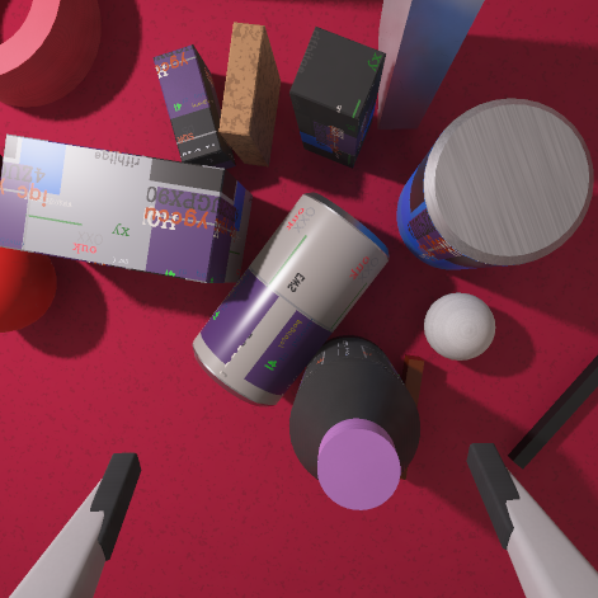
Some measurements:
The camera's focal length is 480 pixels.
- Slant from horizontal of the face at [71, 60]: 90 deg
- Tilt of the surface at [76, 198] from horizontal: 0 deg
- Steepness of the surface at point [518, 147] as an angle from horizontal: 0 deg
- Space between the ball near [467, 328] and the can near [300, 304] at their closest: 41 mm
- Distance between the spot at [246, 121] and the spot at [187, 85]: 62 mm
